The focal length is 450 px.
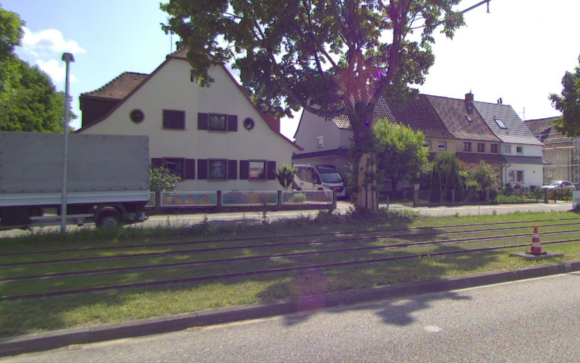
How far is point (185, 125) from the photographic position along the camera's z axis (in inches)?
1122

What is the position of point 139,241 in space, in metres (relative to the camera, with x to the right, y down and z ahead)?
(-3.52, 1.36, 11.41)

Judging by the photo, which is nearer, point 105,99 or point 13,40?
point 13,40

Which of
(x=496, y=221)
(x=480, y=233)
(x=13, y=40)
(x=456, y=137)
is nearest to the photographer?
(x=480, y=233)

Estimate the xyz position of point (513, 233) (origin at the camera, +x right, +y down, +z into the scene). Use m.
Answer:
(6.33, 1.41, 12.13)

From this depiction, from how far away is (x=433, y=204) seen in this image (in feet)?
89.4

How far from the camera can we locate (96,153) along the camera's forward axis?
13819mm

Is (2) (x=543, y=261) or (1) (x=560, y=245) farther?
(1) (x=560, y=245)

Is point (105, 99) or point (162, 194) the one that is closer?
point (162, 194)

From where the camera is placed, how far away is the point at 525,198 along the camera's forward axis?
32.1 metres

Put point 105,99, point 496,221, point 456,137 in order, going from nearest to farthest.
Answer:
point 496,221 < point 105,99 < point 456,137

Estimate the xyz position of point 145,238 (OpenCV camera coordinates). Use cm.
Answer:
(-357, 136, 1199)

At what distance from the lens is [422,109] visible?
144 feet

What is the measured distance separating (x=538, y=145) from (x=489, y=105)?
22.6 ft

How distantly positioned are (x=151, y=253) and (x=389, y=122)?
27865mm

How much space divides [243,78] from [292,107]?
642 centimetres

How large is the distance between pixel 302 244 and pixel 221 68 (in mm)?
20875

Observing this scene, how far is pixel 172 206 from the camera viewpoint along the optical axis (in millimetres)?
22398

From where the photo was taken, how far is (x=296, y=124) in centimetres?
4458

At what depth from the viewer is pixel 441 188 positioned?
3333 cm

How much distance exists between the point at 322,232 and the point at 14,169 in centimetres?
830

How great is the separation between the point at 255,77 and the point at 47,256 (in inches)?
380

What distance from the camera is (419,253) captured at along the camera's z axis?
888 cm
